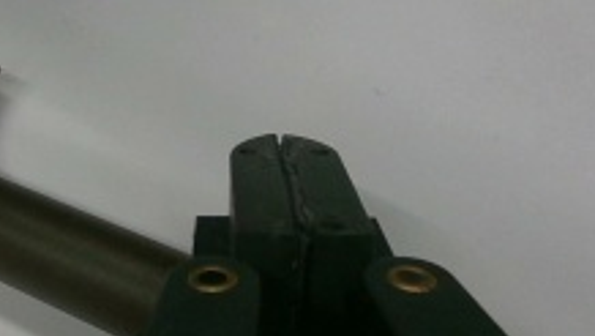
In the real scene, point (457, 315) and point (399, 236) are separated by 6 cm, point to point.
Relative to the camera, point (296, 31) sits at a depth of 15 cm.
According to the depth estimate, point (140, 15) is 15 cm from the camera.
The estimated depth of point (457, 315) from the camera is 7 cm.
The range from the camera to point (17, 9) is 15 cm.
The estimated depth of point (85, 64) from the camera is 15 cm.
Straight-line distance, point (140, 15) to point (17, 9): 3 cm.
